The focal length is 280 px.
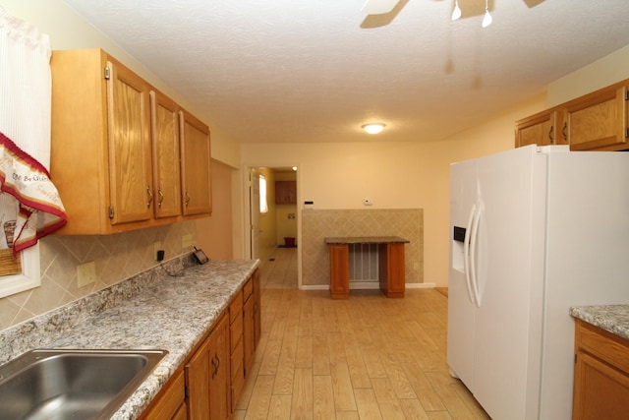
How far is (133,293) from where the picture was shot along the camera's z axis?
177cm

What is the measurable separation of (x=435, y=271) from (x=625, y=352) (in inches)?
137

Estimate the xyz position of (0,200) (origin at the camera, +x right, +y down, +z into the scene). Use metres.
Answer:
(-1.16, -0.04, 1.05)

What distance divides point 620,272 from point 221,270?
8.54 feet

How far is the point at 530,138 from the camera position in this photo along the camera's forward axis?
7.41 feet

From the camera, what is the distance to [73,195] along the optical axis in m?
1.14

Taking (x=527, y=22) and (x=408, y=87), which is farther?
(x=408, y=87)

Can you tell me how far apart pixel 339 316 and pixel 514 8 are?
10.7 ft

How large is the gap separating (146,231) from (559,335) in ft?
8.59

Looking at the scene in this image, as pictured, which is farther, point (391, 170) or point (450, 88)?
point (391, 170)

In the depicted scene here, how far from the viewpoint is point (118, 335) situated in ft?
4.03

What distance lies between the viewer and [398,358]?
2.61 meters

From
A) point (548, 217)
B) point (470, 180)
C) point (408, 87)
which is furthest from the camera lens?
point (408, 87)

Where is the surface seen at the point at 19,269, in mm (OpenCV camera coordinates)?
(-1172, 234, 1124)

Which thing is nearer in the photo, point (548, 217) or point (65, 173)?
point (65, 173)

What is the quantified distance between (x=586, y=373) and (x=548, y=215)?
2.71 feet

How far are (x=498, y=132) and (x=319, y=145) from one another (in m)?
2.46

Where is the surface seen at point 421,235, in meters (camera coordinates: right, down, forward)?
(1.75, 0.42, 4.65)

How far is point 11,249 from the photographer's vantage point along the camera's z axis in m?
1.10

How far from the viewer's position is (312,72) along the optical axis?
2094 mm

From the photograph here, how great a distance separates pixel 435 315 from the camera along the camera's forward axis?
3.56 metres

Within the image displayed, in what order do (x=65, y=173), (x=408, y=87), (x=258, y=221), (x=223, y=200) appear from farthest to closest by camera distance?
(x=258, y=221), (x=223, y=200), (x=408, y=87), (x=65, y=173)

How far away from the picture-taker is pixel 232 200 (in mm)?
4652
